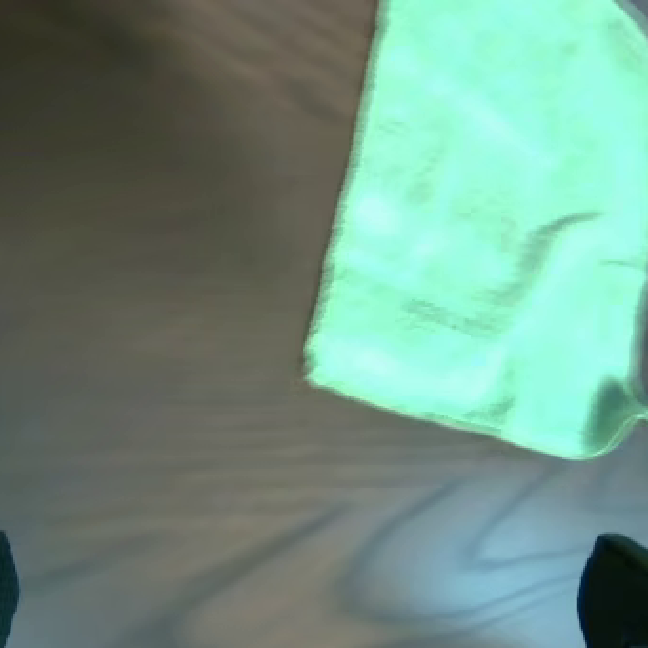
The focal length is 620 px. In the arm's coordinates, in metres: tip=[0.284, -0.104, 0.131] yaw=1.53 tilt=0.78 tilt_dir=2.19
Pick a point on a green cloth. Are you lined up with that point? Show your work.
Green cloth: pixel (530, 111)
Where the gripper would land if lowered straight down: (28, 439)
Error right in the image ≈ 0.292 m
Error up in the image ≈ 0.176 m
Image right, in the arm's axes = (cos(yaw), sin(yaw)) = (cos(1.53), sin(1.53)) = (0.041, 0.999)
Image up, in the arm's axes = (-sin(yaw), cos(yaw)) = (-0.999, 0.041)
Move = error right · image right + error up · image up = 0.292 · (0.041, 0.999) + 0.176 · (-0.999, 0.041) = (-0.164, 0.299) m
New position = tip + move = (0.284, -0.104) + (-0.164, 0.299) = (0.120, 0.195) m
Length of the move = √((-0.164)² + 0.299²) = 0.341 m
Lined up (within 0.02 m)? 0.341 ≥ 0.02, so no
